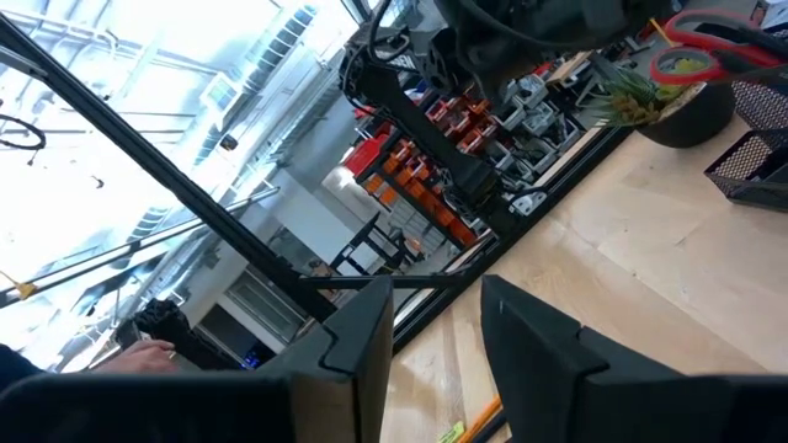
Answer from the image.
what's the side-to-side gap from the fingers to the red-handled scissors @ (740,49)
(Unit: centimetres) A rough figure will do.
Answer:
27 right
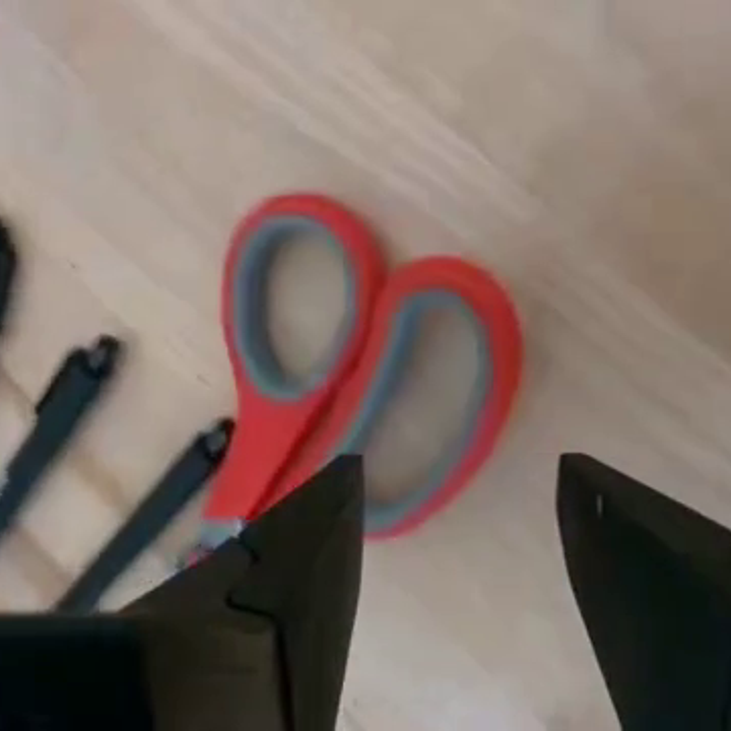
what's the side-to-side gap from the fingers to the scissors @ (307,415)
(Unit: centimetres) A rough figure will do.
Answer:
3 left
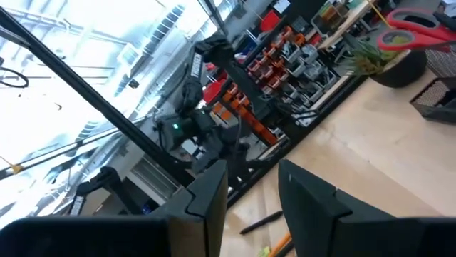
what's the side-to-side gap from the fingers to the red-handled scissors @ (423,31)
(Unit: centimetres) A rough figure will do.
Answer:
27 right
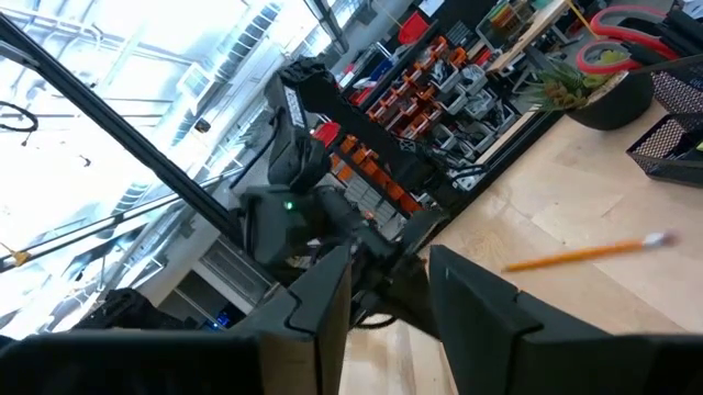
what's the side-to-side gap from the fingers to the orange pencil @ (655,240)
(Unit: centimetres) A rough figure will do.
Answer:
25 right
